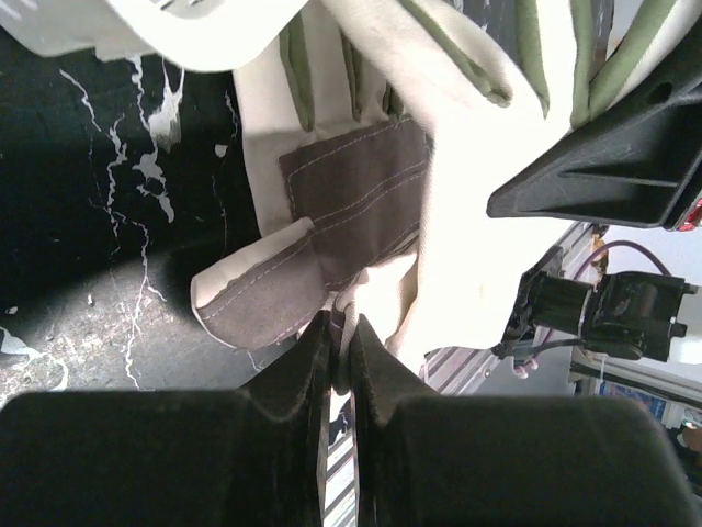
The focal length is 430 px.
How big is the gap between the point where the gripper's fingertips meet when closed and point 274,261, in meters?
0.05

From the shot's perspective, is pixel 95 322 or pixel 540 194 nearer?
pixel 95 322

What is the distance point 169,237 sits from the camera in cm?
16.8

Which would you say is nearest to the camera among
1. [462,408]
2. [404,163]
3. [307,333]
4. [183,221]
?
[462,408]

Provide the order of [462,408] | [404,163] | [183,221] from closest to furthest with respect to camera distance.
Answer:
[462,408], [183,221], [404,163]

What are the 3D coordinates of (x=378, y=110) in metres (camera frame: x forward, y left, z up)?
(0.228, -0.019, 0.083)

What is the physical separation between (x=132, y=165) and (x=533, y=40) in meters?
0.16

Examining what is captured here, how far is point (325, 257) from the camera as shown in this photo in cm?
21.8

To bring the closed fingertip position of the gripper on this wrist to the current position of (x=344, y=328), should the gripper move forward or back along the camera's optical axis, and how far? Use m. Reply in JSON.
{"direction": "back", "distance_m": 0.023}

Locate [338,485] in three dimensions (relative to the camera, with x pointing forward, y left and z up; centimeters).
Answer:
(29.6, 0.3, -15.1)

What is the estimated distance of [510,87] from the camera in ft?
0.52

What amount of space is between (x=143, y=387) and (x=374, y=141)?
0.16 meters

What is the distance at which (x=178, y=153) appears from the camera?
0.16 metres

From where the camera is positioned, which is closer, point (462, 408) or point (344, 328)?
point (462, 408)

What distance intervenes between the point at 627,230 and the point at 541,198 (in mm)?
623

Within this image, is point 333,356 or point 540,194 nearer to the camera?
point 333,356

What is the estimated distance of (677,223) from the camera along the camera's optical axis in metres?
0.19

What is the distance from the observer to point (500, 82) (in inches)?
6.19

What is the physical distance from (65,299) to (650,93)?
0.23m

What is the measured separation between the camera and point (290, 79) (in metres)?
0.18

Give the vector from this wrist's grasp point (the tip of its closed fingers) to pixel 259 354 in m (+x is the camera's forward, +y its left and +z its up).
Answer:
(0.066, 0.041, -0.025)

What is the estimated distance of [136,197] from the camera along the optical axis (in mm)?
155

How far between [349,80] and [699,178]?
15.9 cm

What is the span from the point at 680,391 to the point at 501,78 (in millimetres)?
812

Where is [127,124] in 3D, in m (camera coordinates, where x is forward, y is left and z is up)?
(0.148, 0.075, 0.050)

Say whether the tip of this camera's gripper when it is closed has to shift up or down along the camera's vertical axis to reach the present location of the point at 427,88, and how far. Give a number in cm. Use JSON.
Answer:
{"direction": "up", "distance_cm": 8.3}

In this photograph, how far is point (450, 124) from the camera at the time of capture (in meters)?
0.16
